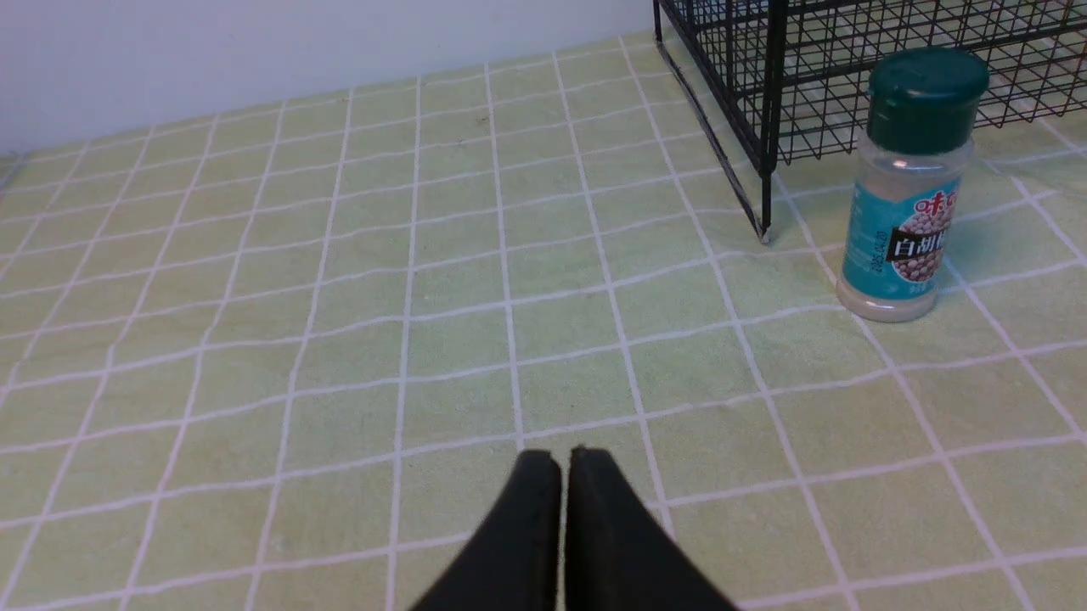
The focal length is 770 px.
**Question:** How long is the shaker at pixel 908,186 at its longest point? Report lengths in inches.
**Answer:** 4.2 inches

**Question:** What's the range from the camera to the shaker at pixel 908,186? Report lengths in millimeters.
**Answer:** 278 millimeters

